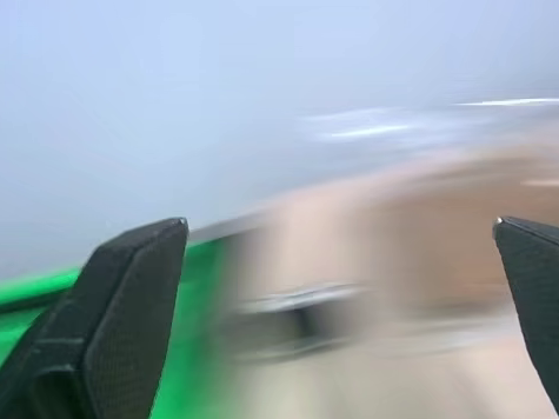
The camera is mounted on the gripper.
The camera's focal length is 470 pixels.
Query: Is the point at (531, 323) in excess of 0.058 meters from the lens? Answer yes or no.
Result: Yes.
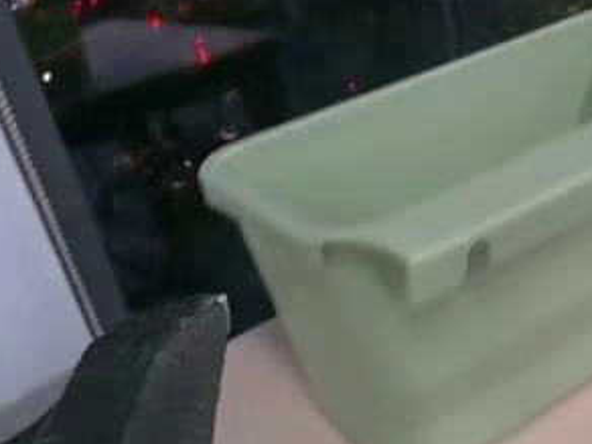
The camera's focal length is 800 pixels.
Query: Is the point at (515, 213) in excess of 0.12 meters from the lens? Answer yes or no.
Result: Yes.
